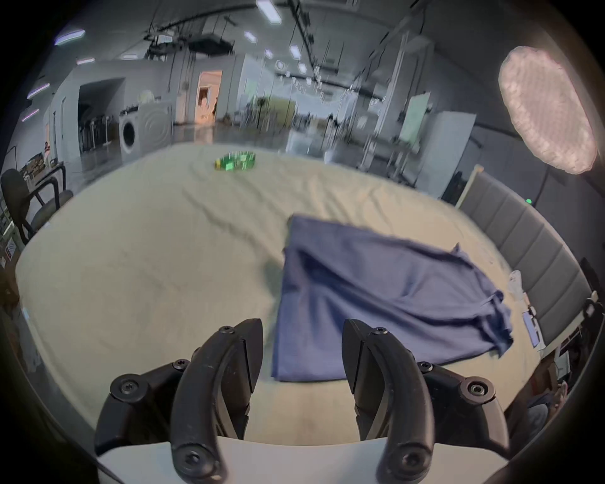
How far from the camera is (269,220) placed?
1.221ft

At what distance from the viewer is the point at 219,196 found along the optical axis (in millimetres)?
413

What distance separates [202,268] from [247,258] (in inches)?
2.91

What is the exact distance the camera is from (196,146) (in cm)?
81.8

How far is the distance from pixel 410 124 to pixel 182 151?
4.43 m

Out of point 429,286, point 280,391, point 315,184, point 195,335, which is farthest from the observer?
point 315,184

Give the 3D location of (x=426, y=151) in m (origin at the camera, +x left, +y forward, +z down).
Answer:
(-2.500, 2.750, -1.848)

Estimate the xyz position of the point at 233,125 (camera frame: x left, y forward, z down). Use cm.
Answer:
(240.6, 508.0, -406.7)

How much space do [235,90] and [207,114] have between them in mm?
1478

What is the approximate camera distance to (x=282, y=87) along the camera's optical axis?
4.82 meters

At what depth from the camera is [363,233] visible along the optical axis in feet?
1.32

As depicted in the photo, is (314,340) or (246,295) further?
(246,295)

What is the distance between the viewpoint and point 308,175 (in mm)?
661

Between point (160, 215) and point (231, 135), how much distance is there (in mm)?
4563

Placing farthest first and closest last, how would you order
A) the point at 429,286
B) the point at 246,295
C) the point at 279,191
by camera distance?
the point at 279,191 > the point at 429,286 > the point at 246,295

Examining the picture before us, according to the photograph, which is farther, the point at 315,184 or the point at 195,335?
the point at 315,184

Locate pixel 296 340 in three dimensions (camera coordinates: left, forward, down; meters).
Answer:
(0.007, 0.191, 0.115)

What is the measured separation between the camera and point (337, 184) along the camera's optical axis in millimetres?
651

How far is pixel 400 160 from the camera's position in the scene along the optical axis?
3310mm

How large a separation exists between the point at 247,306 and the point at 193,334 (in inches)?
3.06

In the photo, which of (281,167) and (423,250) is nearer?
(423,250)

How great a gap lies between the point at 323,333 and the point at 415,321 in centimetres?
16.5

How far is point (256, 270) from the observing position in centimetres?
26.4
